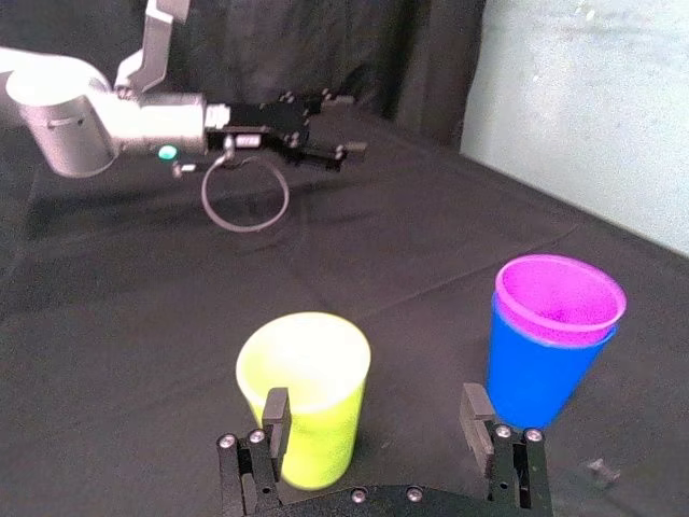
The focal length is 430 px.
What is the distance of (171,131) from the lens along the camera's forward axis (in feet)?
1.229

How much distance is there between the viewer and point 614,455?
0.248 m

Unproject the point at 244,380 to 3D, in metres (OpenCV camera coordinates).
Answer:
(-0.048, 0.053, 0.196)

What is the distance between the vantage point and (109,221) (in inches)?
19.68

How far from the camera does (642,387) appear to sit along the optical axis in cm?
28.8

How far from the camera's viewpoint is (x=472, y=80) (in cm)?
82.2

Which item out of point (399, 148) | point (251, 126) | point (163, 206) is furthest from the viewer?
point (399, 148)

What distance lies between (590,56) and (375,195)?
48.4 cm

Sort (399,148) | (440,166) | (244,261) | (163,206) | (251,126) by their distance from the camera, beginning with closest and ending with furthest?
(251,126), (244,261), (163,206), (440,166), (399,148)

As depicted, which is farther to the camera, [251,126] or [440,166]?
[440,166]

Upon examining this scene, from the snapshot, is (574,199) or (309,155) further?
(574,199)

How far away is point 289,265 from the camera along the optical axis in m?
0.417

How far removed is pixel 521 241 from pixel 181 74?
2.131 ft

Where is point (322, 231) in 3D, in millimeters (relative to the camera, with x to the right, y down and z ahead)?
(-29, -38, 474)

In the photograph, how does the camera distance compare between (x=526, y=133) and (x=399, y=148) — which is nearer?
(x=399, y=148)

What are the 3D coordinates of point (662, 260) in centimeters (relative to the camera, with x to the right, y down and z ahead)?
(30.9, -0.5, 41.3)

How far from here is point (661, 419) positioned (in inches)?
10.53

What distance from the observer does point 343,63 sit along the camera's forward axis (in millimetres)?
805

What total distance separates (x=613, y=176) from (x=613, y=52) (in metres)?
0.198

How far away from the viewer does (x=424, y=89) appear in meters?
0.884

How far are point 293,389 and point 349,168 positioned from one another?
0.445 meters

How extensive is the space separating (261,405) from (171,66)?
0.741 meters

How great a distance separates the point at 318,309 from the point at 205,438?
5.44 inches
